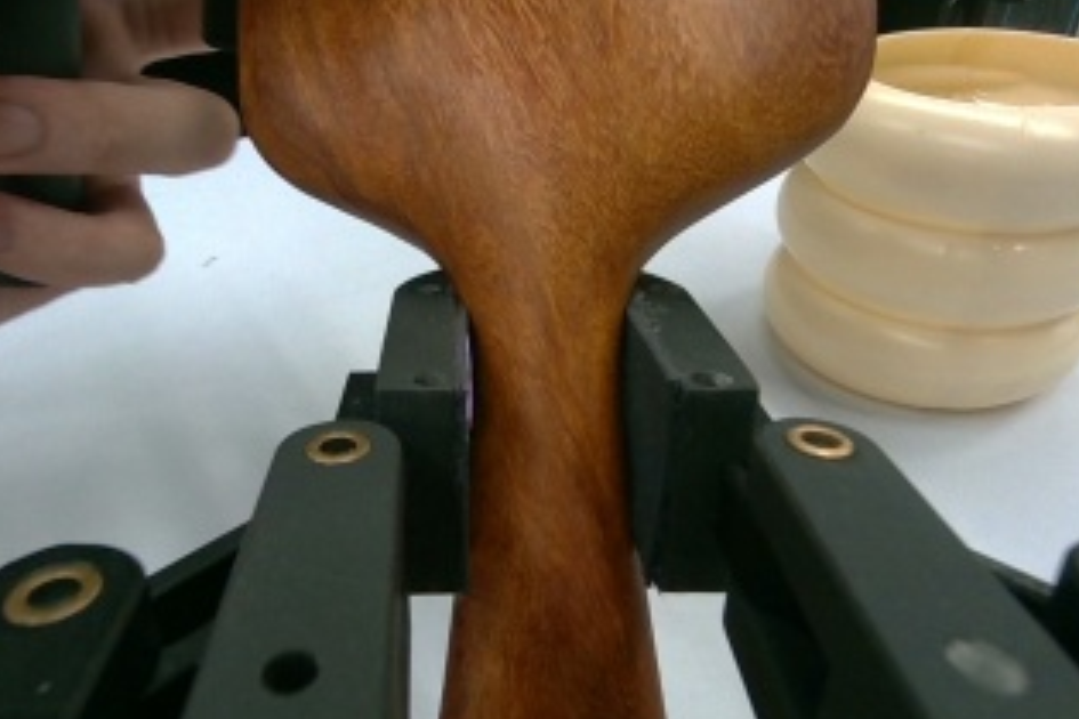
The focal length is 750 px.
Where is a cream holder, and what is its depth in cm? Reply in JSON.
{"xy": [960, 220], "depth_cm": 20.5}
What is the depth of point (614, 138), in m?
0.093
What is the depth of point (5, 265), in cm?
15.4
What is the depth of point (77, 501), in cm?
24.0
